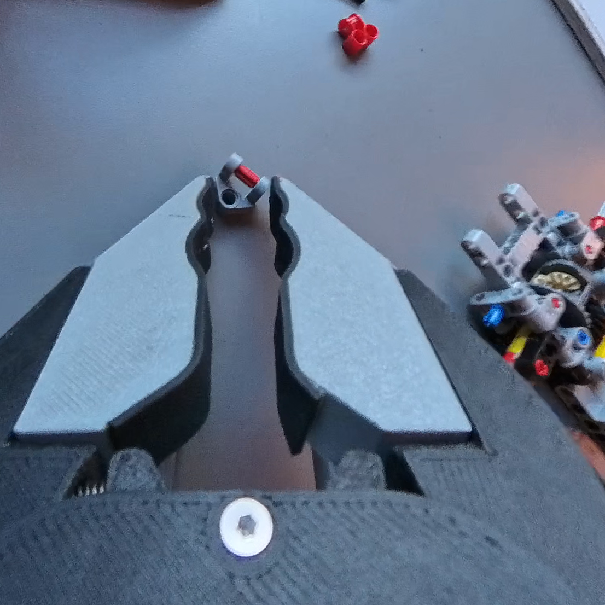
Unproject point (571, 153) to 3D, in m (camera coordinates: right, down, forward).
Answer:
(0.137, -0.080, 0.237)

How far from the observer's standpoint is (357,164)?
0.578 feet

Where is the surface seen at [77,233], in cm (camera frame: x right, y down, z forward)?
(-6.9, -2.2, 12.6)

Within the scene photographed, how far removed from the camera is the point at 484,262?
18.0cm

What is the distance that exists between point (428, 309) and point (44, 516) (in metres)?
0.070

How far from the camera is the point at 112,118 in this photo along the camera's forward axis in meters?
0.132

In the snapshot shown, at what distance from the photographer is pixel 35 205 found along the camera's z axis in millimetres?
121

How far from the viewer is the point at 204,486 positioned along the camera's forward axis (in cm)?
14.0

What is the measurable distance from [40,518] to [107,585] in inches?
0.44

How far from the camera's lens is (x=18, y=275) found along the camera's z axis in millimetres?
118

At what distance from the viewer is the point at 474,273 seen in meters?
0.197

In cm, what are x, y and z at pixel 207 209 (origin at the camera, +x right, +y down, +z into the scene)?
(-2.7, -2.6, 11.6)

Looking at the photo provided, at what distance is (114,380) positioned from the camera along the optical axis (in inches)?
2.78

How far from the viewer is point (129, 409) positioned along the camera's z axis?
0.220 ft
